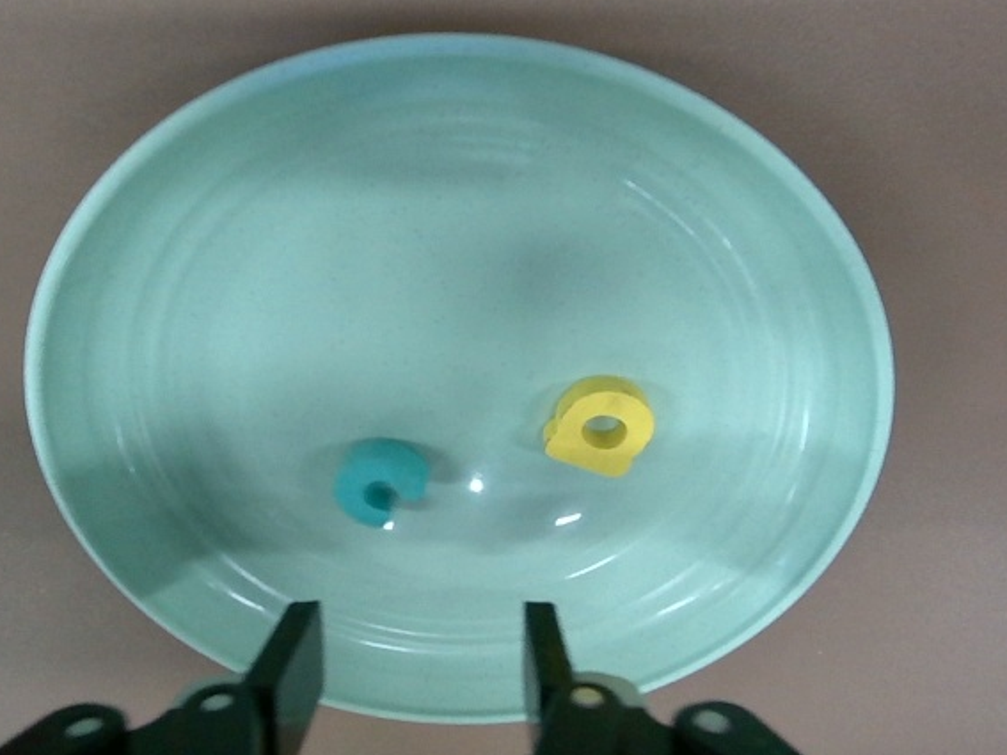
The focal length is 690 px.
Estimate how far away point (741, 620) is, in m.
0.191
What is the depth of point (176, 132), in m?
0.122
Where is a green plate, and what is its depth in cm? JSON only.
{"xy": [389, 237], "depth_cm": 15.5}
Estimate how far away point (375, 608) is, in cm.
21.6
